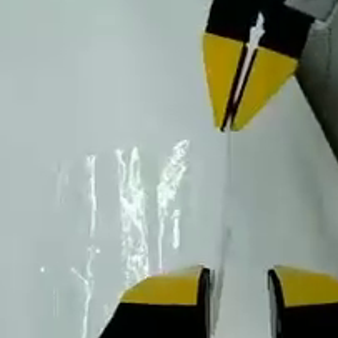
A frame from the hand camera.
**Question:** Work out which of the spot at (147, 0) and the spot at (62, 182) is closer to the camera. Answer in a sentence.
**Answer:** Comparing the spot at (147, 0) with the spot at (62, 182), the nearer to the camera is the spot at (62, 182).

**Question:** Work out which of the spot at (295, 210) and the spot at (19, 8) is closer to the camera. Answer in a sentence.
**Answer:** Comparing the spot at (295, 210) with the spot at (19, 8), the nearer to the camera is the spot at (295, 210).

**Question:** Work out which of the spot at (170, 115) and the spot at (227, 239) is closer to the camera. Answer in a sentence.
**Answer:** Comparing the spot at (170, 115) with the spot at (227, 239), the nearer to the camera is the spot at (227, 239).

